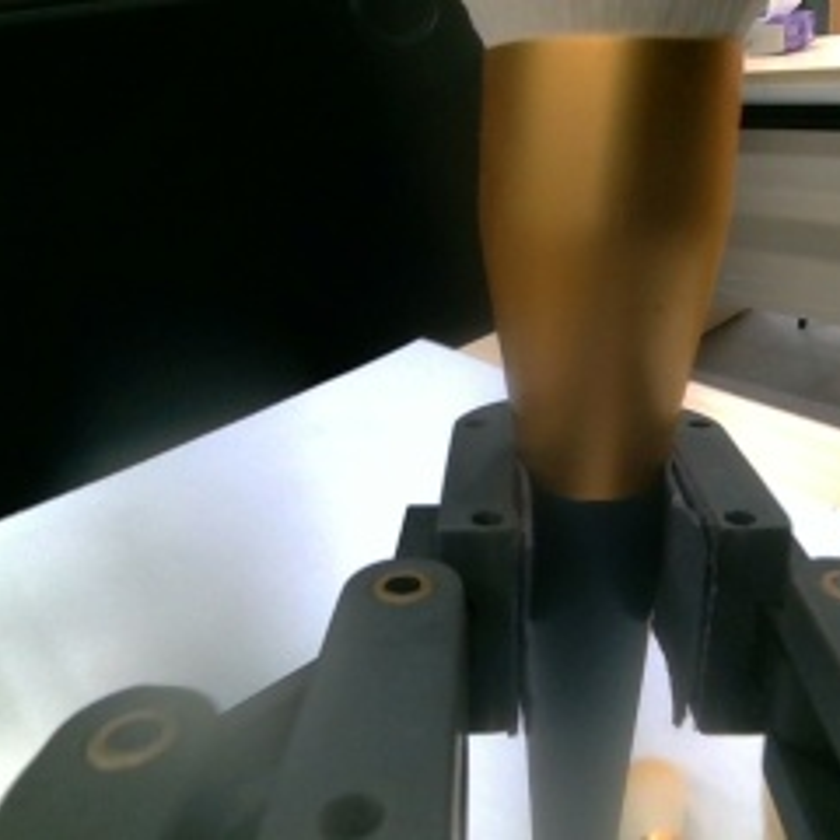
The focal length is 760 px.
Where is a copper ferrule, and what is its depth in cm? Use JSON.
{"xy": [610, 106], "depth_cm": 6.6}
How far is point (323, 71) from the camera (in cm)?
128.6
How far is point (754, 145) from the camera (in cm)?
146.4
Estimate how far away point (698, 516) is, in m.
0.08
